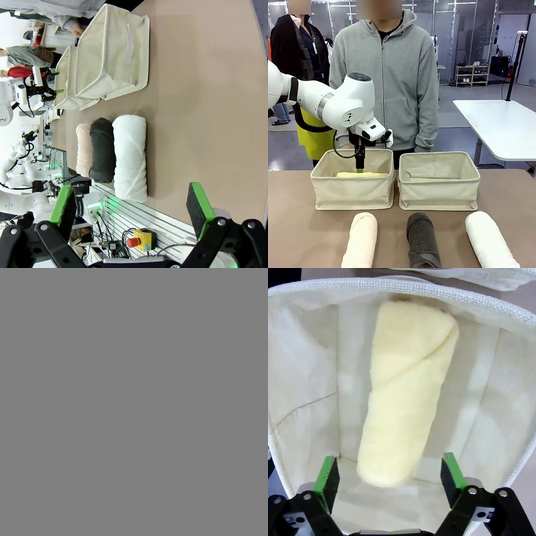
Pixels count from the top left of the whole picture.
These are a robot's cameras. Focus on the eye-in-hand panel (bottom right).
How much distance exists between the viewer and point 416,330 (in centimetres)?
16.4

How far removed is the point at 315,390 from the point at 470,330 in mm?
194

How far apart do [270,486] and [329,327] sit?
219.5 cm

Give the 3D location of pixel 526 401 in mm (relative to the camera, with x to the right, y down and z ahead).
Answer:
(96, -1, 136)

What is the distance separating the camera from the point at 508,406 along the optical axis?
0.183 metres

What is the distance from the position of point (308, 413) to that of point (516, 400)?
225mm

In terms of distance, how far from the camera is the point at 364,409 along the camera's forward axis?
0.283 m

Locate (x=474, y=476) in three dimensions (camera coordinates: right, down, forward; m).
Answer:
(0.091, 0.090, 0.228)

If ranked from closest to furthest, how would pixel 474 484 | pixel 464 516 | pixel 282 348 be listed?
pixel 464 516 → pixel 474 484 → pixel 282 348

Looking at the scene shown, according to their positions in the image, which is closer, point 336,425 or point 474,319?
point 474,319

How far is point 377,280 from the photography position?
0.092 m

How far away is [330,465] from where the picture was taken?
12.7 centimetres

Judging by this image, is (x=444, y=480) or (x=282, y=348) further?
(x=282, y=348)

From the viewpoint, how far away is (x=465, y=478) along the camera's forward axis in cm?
11.5

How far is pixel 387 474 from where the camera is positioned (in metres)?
0.231

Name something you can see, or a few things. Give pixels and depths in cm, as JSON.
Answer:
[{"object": "pale yellow towel", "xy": [406, 388], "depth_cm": 18.5}]

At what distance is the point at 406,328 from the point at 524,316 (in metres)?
0.102

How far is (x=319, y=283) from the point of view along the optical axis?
96 millimetres
